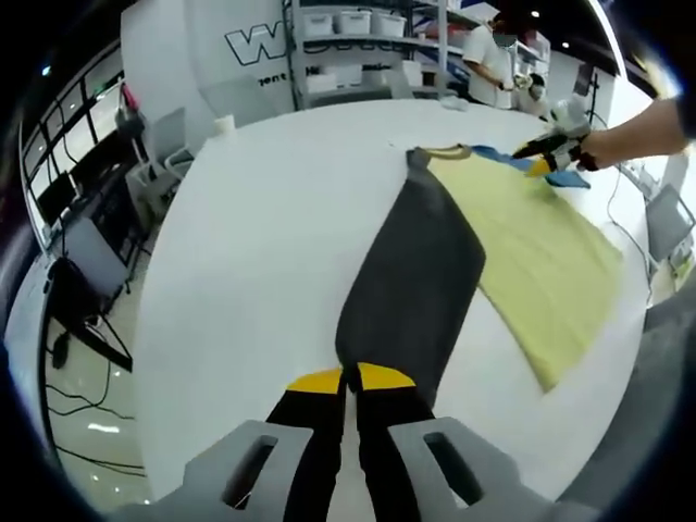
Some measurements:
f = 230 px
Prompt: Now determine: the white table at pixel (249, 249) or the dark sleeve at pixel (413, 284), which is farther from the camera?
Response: That's the white table.

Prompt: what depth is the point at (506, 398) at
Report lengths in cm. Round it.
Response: 13 centimetres or so.

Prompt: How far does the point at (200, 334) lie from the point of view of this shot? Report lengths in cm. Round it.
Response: Looks like 18 centimetres.

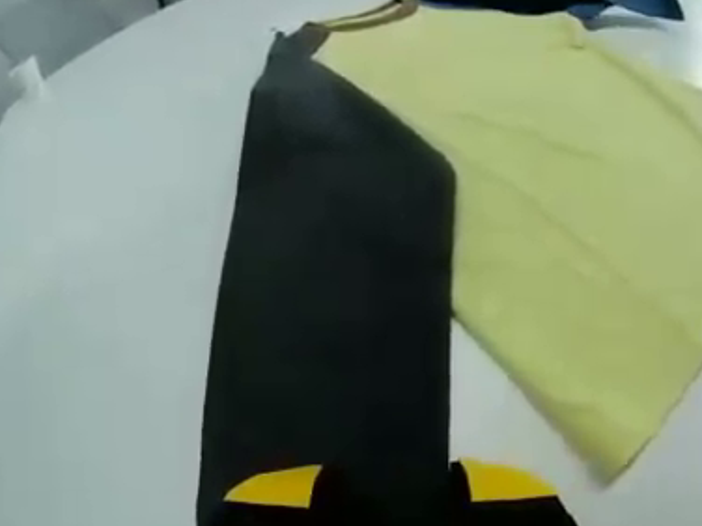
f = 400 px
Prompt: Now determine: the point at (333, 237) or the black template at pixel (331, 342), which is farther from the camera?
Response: That's the point at (333, 237).

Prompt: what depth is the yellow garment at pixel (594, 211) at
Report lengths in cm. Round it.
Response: 17 centimetres or so.

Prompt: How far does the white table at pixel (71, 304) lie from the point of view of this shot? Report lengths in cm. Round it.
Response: Looks like 19 centimetres.

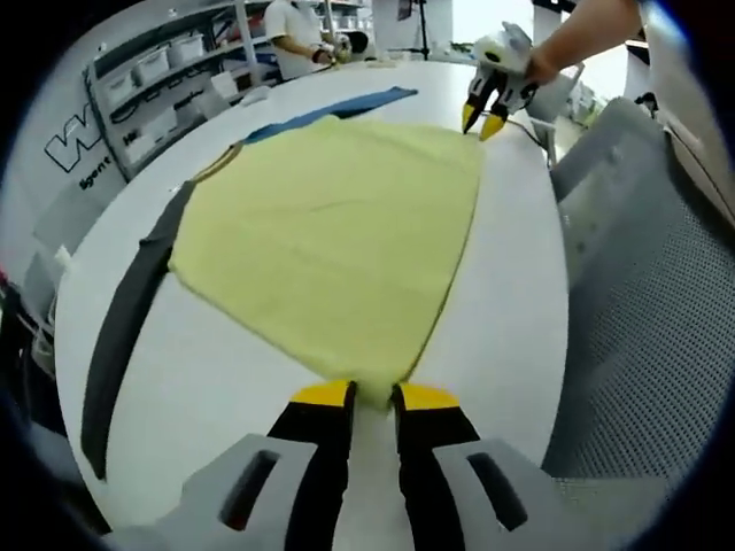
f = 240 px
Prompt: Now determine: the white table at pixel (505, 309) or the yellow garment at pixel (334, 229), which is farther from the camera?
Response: That's the yellow garment.

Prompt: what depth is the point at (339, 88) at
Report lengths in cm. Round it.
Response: 60 centimetres or so.

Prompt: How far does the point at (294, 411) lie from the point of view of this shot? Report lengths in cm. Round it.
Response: Looks like 8 centimetres.

